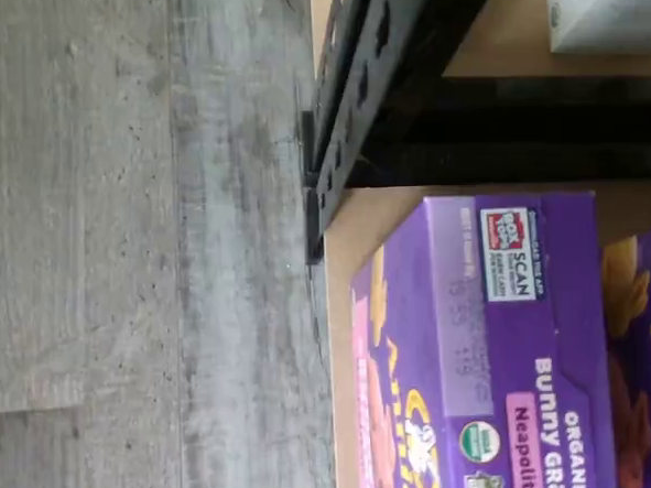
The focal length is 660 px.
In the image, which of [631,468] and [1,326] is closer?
[631,468]

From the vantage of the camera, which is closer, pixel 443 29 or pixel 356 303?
pixel 443 29

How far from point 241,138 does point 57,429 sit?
8.55 inches

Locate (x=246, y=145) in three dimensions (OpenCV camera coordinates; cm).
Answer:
(-5.4, -6.7, 45.7)

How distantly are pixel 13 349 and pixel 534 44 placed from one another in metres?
0.369

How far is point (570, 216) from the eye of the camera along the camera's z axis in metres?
0.175

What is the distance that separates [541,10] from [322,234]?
19.7cm

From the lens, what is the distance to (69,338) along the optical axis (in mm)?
418

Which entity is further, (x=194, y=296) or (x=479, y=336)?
(x=194, y=296)

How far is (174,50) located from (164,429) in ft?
0.828

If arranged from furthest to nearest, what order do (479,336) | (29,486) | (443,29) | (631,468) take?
1. (29,486)
2. (631,468)
3. (443,29)
4. (479,336)

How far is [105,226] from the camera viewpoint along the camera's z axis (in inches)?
17.12

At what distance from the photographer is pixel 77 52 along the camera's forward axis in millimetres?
456

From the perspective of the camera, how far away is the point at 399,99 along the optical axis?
277 millimetres

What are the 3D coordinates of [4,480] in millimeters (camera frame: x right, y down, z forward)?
(-189, 140, 398)

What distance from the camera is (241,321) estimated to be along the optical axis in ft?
1.419

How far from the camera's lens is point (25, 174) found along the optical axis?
17.16 inches

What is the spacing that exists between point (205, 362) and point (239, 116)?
168 mm

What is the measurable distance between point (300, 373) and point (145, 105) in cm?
20.7

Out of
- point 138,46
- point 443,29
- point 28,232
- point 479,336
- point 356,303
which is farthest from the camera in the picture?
point 138,46

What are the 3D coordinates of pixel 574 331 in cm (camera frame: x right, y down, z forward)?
(6.4, 2.2, 16.9)

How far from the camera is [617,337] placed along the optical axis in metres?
0.259

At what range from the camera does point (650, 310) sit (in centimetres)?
23.8
